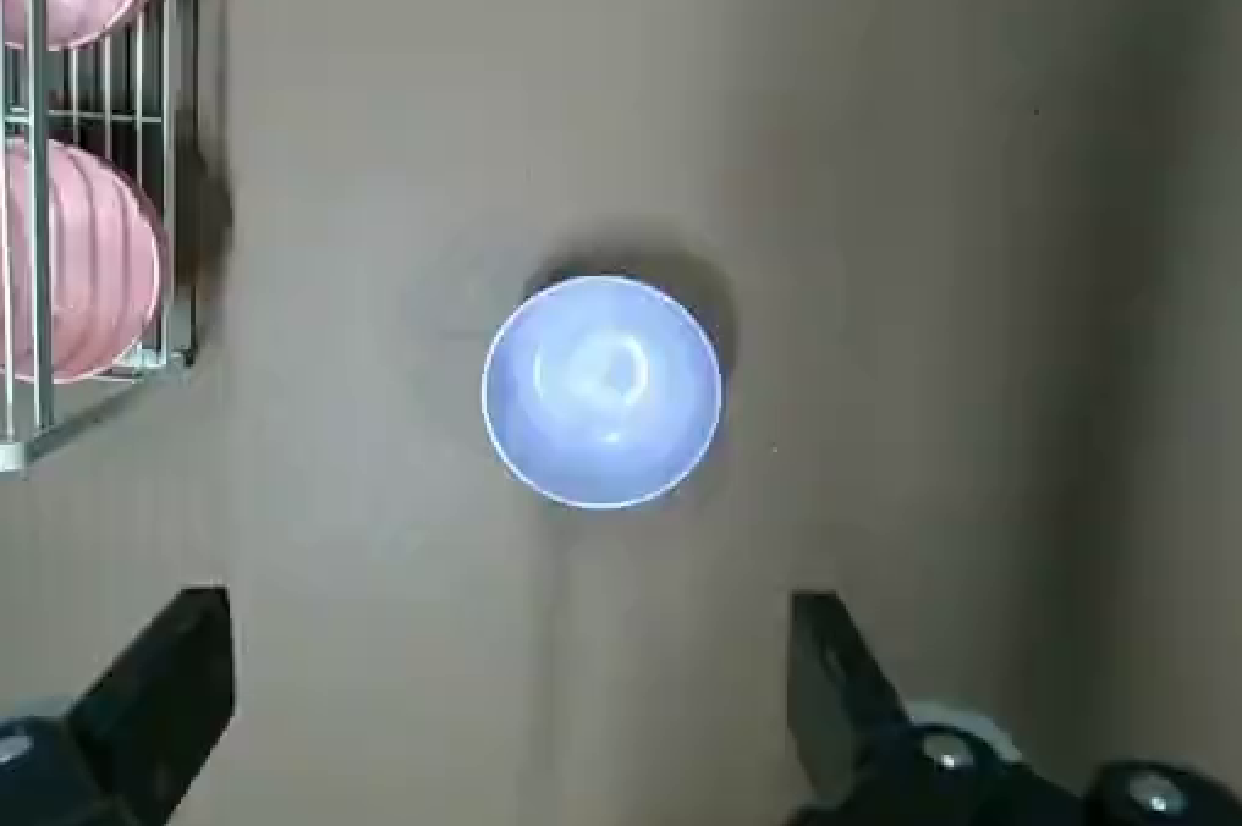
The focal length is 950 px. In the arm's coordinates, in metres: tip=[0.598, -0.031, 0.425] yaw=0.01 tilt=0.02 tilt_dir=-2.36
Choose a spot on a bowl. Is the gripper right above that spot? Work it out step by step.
Bowl: pixel (602, 389)
Going straight down, the gripper lands at: (574, 290)
Gap right in the image ~ 0.016 m
Gap up in the image ~ -0.065 m
Image right, in the arm's axes = (cos(yaw), sin(yaw)) = (cos(0.01), sin(0.01)) = (1.000, 0.010)
Image up, in the arm's axes = (-sin(yaw), cos(yaw)) = (-0.010, 1.000)
Move = gap right * image right + gap up * image up = 0.016 * (1.000, 0.010) + (-0.065) * (-0.010, 1.000) = (0.017, -0.065) m
Goal = tip + move = (0.598, -0.031) + (0.017, -0.065) = (0.615, -0.096) m
Distance to move = sqrt(0.017**2 + (-0.065)**2) = 0.067 m
Lined up (within 0.02 m)? 0.067 >= 0.02, so no
